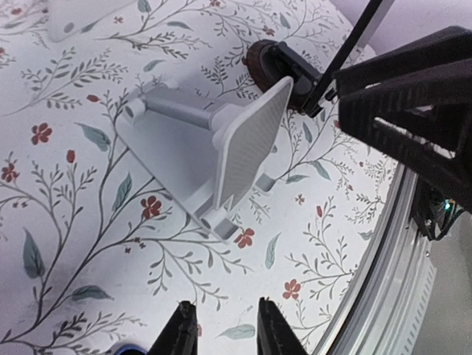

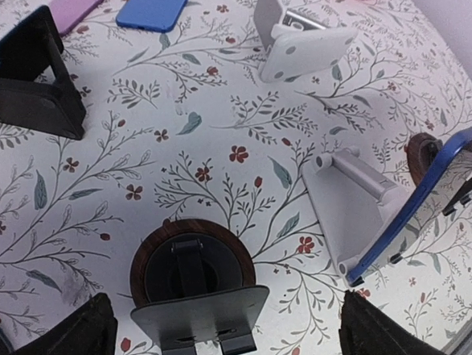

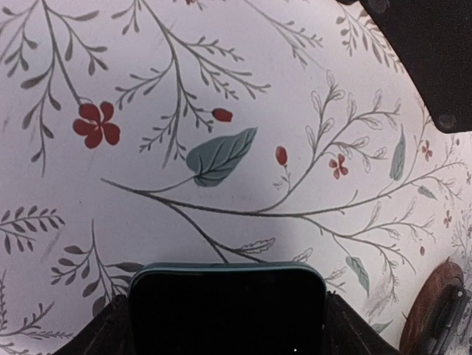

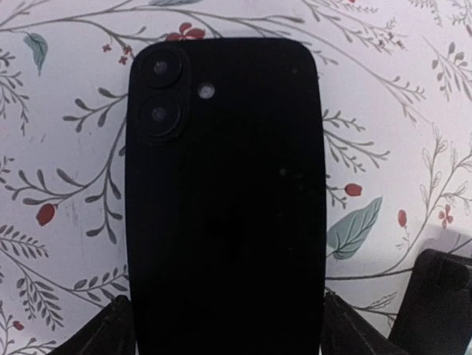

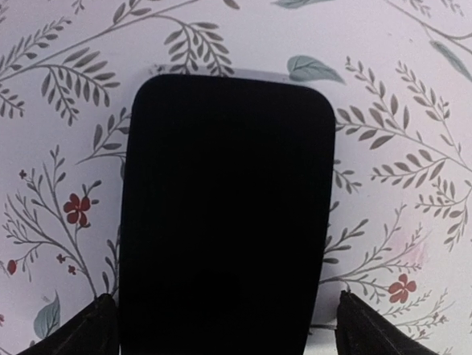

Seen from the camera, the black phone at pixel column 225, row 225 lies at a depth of 9.0 centimeters.
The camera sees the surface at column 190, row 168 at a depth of 9.0 centimeters.
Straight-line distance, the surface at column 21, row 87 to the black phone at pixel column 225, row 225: 11.0 centimeters.
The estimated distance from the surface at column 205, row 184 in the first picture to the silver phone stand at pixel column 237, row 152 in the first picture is 7.3 centimeters.
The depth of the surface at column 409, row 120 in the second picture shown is 30.0 centimeters.
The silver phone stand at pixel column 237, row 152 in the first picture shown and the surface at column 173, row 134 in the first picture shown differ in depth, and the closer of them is the silver phone stand at pixel column 237, row 152 in the first picture shown.
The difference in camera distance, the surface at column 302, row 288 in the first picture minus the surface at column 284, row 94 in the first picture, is 7.7 centimeters.
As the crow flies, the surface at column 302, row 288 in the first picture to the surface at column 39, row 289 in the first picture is 20.0 centimeters.
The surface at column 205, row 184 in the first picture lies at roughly 20.0 centimeters from the camera.
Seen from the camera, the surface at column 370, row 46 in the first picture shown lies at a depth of 48.1 centimeters.
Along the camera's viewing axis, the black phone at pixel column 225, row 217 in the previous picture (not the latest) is 9.2 centimeters out.
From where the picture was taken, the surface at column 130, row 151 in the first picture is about 18.6 centimeters away.
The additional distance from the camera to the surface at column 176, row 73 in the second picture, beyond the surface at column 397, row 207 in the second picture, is 9.0 centimeters.
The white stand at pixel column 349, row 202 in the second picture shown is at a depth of 24.2 centimeters.
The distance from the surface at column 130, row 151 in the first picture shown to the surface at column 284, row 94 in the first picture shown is 11.4 centimeters.
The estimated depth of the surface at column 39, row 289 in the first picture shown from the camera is 13.0 centimeters.
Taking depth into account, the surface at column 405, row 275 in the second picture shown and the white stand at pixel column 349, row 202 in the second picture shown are 10.0 centimeters apart.
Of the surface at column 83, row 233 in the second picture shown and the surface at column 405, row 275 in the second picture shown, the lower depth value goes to the surface at column 83, row 233 in the second picture shown.
